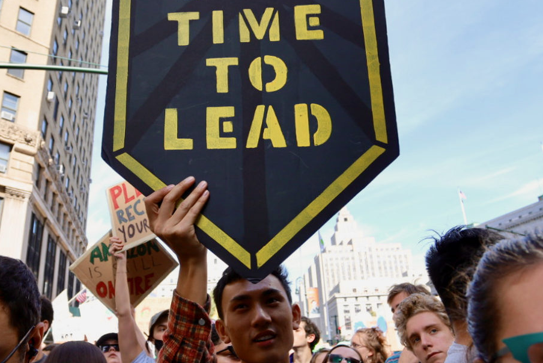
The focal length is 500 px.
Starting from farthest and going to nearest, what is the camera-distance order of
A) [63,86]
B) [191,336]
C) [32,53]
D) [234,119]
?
[63,86]
[32,53]
[234,119]
[191,336]

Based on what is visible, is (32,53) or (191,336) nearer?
(191,336)

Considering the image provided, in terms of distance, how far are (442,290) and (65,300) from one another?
13.6 meters

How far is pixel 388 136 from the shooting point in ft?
6.26

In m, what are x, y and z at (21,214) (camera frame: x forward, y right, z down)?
(22.33, -11.81, 1.53)

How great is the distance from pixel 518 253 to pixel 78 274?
4792 mm

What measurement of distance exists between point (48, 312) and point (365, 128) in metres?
3.20

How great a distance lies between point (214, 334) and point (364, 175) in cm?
263

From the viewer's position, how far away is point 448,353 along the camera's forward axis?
227cm

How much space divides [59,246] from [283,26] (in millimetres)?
32939

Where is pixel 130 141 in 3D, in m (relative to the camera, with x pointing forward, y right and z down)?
(1.87, -0.55, -0.15)

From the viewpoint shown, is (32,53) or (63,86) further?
(63,86)

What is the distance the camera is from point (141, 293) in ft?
14.9

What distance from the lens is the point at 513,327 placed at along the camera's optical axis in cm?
123

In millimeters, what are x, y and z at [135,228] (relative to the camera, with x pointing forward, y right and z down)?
(4601, -1296, 442)

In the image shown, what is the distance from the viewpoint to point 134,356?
322 cm

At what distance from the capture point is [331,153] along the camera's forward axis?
1.89m

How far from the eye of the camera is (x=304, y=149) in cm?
189

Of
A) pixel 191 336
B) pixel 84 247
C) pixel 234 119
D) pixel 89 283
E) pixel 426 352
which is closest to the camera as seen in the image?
pixel 191 336

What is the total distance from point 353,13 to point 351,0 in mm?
62

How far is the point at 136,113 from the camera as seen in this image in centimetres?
192

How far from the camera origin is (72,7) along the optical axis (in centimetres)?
3209
